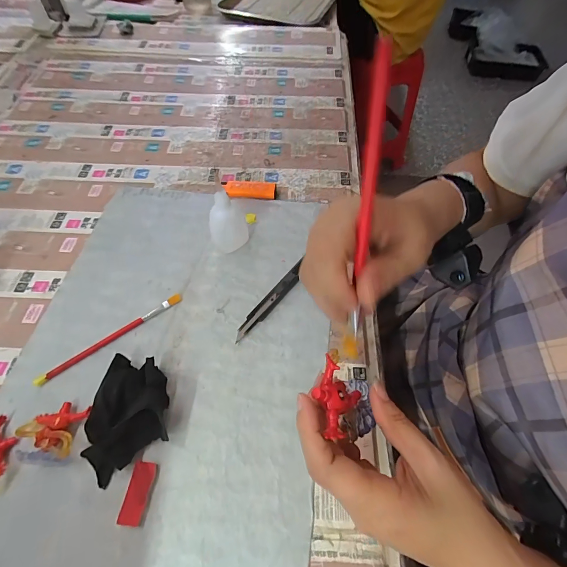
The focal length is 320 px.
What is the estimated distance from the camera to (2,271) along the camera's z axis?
1.252 ft

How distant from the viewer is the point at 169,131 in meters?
0.520

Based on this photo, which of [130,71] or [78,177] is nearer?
[78,177]

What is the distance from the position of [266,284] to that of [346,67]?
0.491 m

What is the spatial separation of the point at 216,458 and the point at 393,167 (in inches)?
58.86

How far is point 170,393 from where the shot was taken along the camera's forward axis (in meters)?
0.306

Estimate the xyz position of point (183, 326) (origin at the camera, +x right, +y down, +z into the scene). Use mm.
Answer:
(-106, 45, 342)

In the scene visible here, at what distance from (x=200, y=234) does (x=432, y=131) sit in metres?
1.689

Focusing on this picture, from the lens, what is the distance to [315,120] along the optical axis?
0.531 m

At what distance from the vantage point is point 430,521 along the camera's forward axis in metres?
0.163

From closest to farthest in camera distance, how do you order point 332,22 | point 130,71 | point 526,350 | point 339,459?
1. point 339,459
2. point 526,350
3. point 130,71
4. point 332,22

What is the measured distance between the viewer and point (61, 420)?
28.2cm

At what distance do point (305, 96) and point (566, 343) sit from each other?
0.529 m

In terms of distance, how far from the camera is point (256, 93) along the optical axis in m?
0.568

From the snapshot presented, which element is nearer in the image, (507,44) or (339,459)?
(339,459)

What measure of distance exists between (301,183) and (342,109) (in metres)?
0.189

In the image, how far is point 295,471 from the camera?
0.884 feet

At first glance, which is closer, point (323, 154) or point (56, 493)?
point (56, 493)

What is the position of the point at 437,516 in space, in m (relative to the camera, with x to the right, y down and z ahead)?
(0.079, 0.120, 0.165)

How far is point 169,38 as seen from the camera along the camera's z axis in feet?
2.163

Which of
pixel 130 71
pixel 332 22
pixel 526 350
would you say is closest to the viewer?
pixel 526 350

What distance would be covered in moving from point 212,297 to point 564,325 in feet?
0.992

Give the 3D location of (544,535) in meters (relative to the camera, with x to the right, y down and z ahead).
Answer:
(0.182, 0.176, 0.224)
